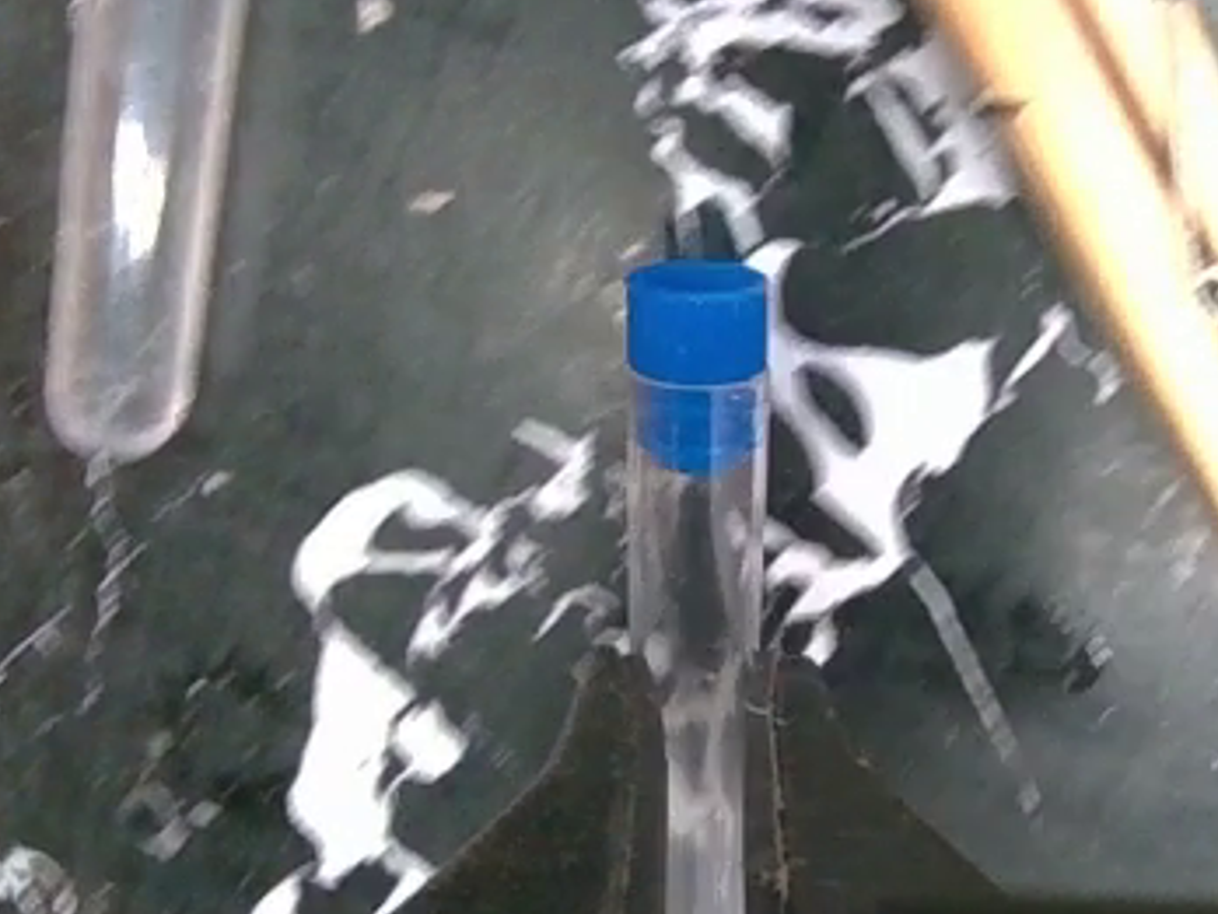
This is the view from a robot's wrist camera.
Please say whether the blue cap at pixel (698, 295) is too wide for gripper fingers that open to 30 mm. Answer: No
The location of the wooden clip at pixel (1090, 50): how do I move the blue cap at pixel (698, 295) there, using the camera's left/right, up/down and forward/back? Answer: Right by 31 mm, up by 18 mm, back by 10 mm
